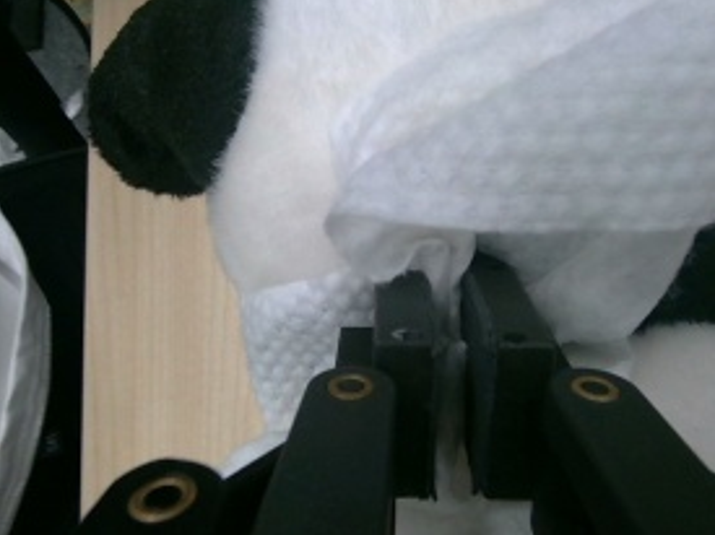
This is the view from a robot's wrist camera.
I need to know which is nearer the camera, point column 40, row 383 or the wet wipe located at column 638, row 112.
wet wipe located at column 638, row 112
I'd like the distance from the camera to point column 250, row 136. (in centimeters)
10.6
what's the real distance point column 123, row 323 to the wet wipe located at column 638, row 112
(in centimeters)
19.6
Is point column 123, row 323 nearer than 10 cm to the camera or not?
Nope.
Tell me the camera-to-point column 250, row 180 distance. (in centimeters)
10.8
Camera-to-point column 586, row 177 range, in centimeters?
7.8
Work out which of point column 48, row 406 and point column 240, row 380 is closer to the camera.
point column 240, row 380
